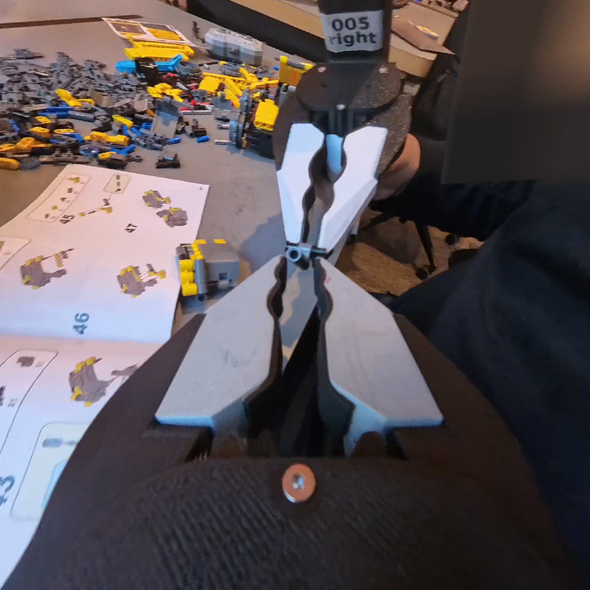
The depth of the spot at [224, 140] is 34.5 centimeters.
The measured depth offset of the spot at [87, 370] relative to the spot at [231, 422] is 8.2 centimeters.
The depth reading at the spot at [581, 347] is 13.8 centimeters.
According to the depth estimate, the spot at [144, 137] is 30.8 centimeters from the camera.
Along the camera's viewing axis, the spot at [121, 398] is 7.0 centimeters out.
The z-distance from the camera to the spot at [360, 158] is 17.3 centimeters.
